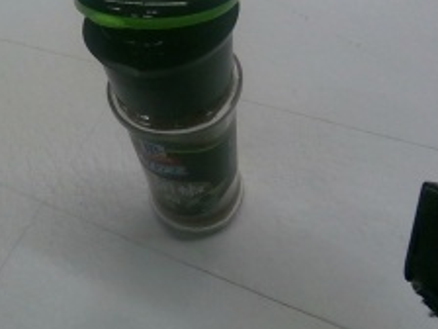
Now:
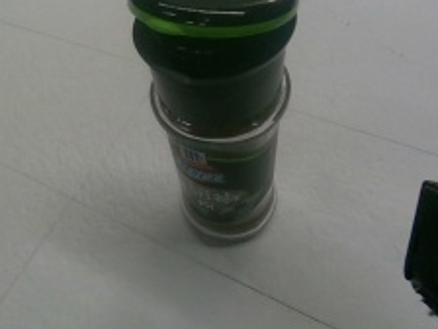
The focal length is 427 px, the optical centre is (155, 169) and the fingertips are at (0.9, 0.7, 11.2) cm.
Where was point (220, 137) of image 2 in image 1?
[177, 128]
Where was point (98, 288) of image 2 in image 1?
[73, 289]
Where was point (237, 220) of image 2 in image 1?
[204, 212]
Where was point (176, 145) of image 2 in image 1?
[137, 141]
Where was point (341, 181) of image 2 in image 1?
[305, 169]
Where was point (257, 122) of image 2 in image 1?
[211, 111]
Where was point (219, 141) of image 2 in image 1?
[176, 133]
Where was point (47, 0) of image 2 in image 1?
[10, 8]
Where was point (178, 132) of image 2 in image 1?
[137, 126]
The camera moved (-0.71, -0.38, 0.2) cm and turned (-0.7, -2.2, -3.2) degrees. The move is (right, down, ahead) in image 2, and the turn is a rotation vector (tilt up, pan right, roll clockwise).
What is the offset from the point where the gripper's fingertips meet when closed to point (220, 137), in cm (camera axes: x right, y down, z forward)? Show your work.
Same point in image 1: (177, 128)
Lens distortion: small
Without the rotation = (177, 128) rotated by (0.7, 2.2, 3.2) degrees = (196, 124)
Shift in x = 196 - 220 = -24 px
Pixels from centre = 196 - 155 = 41 px
Depth = (focal length × move right - pixels from centre × move ahead) / shift = (427 × (-0.71) - 41 × 0.2) / (-24) = (-303.17 - 8.2) / (-24) = -311.37 / (-24) = 13.0 cm
Right of the camera = (x - centre x) × depth / focal length = (220 - 155) × 13.0 / 427 = 2.0 cm
Down from the camera = (y - centre y) × depth / focal length = (137 - 169) × 13.0 / 427 = -1.0 cm
From the fingertips = (right, down, depth) - fingertips = (2.0, -1.0, 13.0) - (0.9, 0.7, 11.2) = (1.1, -1.7, 1.8) cm
Between the fingers? no
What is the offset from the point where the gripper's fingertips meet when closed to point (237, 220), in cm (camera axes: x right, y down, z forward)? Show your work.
Same point in image 1: (204, 212)
Lens distortion: small
Without the rotation = (204, 212) rotated by (0.7, 2.2, 3.2) degrees = (218, 210)
Shift in x = 218 - 237 = -19 px
Pixels from centre = 218 - 155 = 63 px
Depth = (focal length × move right - pixels from centre × move ahead) / shift = (427 × (-0.71) - 63 × 0.2) / (-19) = (-303.17 - 12.6) / (-19) = -315.77 / (-19) = 16.6 cm
Right of the camera = (x - centre x) × depth / focal length = (237 - 155) × 16.6 / 427 = 3.2 cm
Down from the camera = (y - centre y) × depth / focal length = (220 - 169) × 16.6 / 427 = 2.0 cm
From the fingertips = (right, down, depth) - fingertips = (3.2, 2.0, 16.6) - (0.9, 0.7, 11.2) = (2.3, 1.3, 5.4) cm
Between the fingers? no
